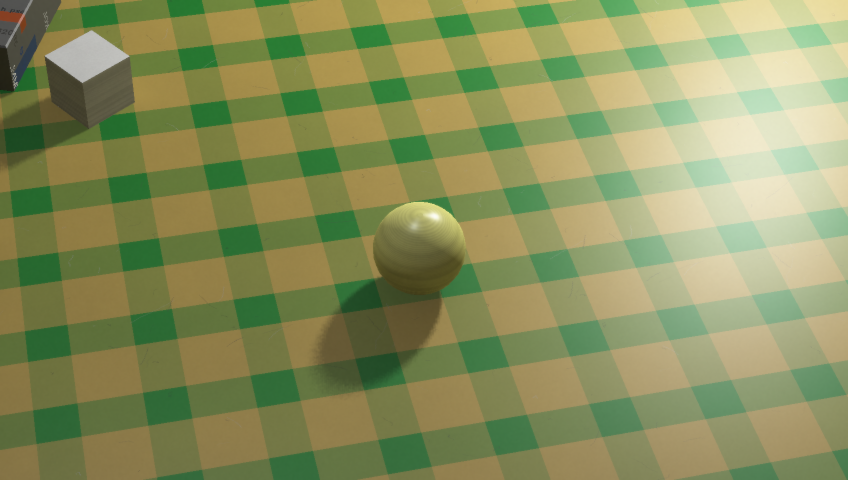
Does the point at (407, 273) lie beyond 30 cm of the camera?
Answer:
yes
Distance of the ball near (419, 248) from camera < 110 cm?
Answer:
yes
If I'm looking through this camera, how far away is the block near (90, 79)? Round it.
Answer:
80 cm
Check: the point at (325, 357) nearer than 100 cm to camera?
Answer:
yes
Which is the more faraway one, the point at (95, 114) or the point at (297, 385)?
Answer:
the point at (95, 114)
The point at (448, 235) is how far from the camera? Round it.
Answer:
72 cm
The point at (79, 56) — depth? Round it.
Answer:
81 cm
